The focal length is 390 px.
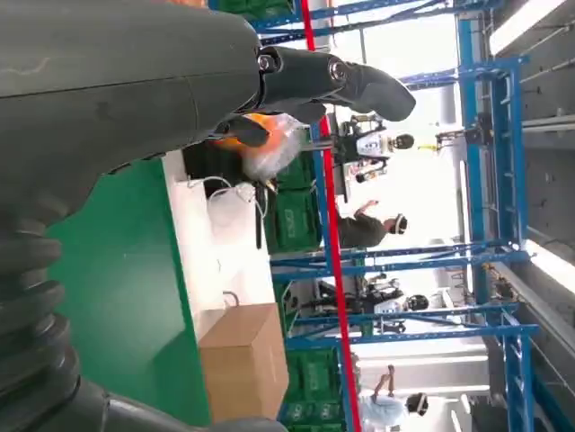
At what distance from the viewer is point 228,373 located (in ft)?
2.480

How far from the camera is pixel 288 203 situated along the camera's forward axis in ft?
7.784

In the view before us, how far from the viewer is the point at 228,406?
2.513 feet

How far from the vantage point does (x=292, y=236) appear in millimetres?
2394

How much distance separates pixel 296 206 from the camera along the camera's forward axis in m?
2.377

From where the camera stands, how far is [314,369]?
265.3 cm
